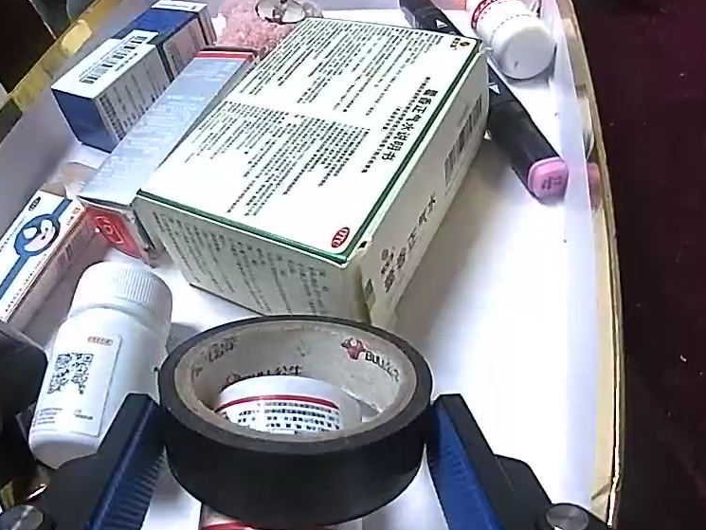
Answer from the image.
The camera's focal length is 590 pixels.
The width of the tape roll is 5.1cm.
